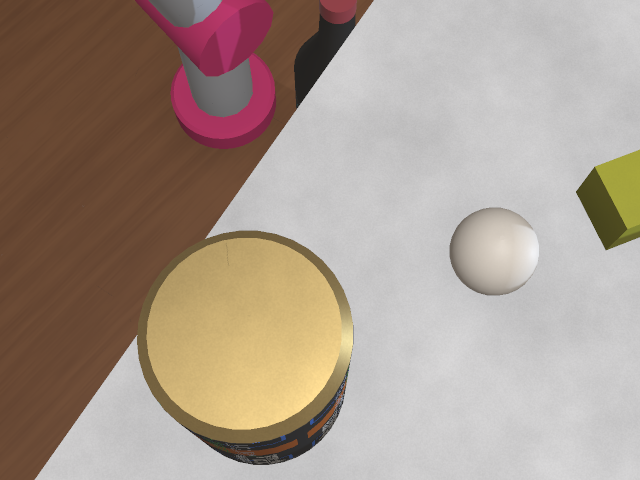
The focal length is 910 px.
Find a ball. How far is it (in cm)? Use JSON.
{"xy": [494, 251], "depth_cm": 38.9}
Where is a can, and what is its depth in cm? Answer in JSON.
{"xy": [248, 345], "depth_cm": 30.4}
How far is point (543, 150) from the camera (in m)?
0.45
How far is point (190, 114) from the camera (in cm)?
97.3
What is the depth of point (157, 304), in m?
0.31
